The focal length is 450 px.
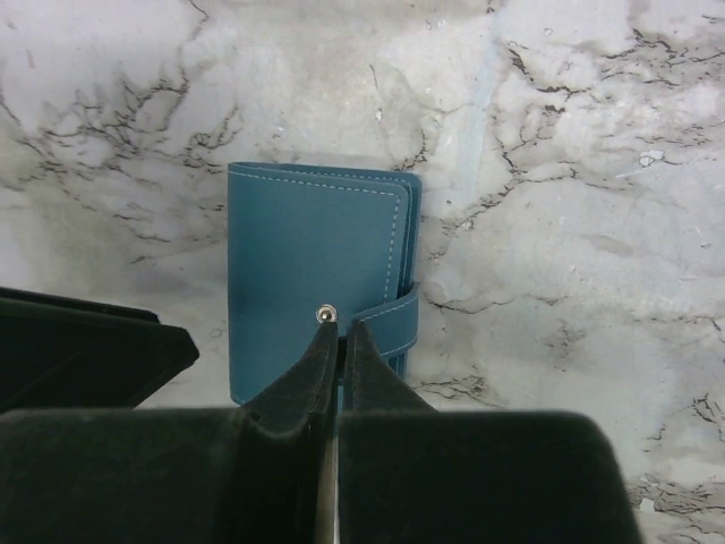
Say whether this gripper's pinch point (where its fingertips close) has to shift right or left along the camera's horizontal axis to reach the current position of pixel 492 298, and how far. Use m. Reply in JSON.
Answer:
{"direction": "right", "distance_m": 0.058}

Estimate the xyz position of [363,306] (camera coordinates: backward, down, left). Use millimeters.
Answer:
(-171, 12, 1)

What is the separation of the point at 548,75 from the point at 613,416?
0.453ft

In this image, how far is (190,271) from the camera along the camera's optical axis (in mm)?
207

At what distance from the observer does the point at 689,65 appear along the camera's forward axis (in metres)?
0.147

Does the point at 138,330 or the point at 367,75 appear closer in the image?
the point at 138,330

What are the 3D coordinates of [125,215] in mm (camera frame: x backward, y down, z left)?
(-206, -27, 112)

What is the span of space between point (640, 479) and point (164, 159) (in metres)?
0.249

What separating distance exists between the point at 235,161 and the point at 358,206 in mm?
65

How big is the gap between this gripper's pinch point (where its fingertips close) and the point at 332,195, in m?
0.050

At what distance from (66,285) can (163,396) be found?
0.246 feet

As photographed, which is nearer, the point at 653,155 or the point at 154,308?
the point at 653,155

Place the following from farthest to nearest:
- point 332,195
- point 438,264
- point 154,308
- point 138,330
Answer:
point 154,308
point 438,264
point 332,195
point 138,330

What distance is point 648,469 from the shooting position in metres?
0.187

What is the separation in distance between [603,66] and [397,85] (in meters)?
0.072

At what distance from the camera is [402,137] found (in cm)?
17.2

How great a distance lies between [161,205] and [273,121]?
6.7 cm

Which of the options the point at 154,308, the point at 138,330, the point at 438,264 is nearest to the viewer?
the point at 138,330

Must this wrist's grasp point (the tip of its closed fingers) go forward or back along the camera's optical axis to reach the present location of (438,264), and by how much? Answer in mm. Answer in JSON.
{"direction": "forward", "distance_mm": 33}

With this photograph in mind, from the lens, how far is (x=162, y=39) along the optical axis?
18.1 cm

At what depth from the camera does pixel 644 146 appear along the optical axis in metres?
0.156

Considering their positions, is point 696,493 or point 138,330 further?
point 696,493

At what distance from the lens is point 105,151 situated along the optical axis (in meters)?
0.199

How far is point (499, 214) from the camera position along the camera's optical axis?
172 mm

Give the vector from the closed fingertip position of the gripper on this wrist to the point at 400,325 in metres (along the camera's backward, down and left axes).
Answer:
(-0.017, -0.001, -0.019)

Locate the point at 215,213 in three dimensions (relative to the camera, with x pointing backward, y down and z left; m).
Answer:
(-0.196, -0.027, 0.066)

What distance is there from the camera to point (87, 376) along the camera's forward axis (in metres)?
0.130
